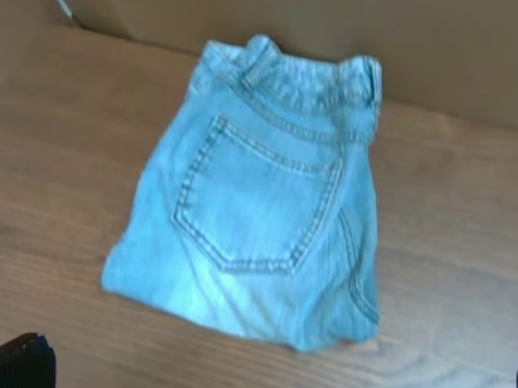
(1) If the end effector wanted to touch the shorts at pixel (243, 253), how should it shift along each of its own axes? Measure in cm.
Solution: 3.8 centimeters to the left, 15.3 centimeters down, 27.0 centimeters forward
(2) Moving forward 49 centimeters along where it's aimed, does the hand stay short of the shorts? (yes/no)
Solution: no
